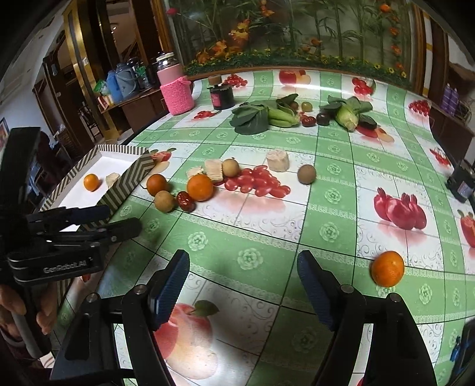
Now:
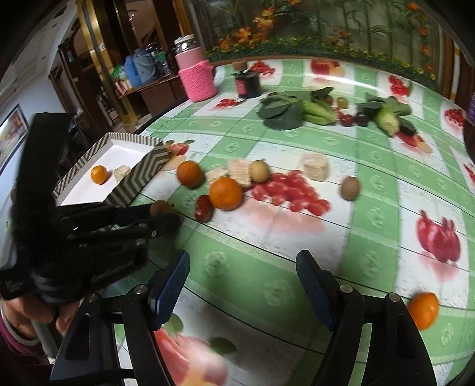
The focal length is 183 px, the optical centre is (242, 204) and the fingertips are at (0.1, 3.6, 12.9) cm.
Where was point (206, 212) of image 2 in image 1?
[187, 203]
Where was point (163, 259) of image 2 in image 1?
[154, 245]
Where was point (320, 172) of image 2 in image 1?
[280, 164]
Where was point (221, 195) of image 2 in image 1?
[196, 188]
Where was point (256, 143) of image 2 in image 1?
[228, 147]
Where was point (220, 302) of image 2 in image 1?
[201, 271]
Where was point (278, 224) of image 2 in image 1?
[246, 207]
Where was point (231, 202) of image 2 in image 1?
[205, 193]
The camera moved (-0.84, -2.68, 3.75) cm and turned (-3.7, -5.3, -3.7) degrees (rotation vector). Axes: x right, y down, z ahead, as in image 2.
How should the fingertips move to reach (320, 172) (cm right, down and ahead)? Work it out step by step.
Match in image 1: (280, 164)
Lens distortion: too large to triangulate
Depth by eye ≈ 17.3 cm
Right of the camera ≈ 7.9 cm
Down from the camera ≈ -3.3 cm
From the fingertips = (right, down, depth) - fingertips = (7.9, -3.3, 17.3) - (0.1, 3.6, 12.9) = (7.8, -6.9, 4.4) cm
Between the fingers? no
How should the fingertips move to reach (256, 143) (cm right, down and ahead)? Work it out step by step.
Match in image 1: (228, 147)
Lens distortion: small
Without the rotation = (228, 147) rotated by (3.7, 5.3, 3.7) degrees = (249, 134)
Parallax in y = 134 - 143 = -9 px, too small to triangulate
Depth by eye ≈ 24.1 cm
Right of the camera ≈ 1.9 cm
Down from the camera ≈ -8.4 cm
From the fingertips = (right, down, depth) - fingertips = (1.9, -8.4, 24.1) - (0.1, 3.6, 12.9) = (1.8, -12.0, 11.2) cm
Between the fingers? no
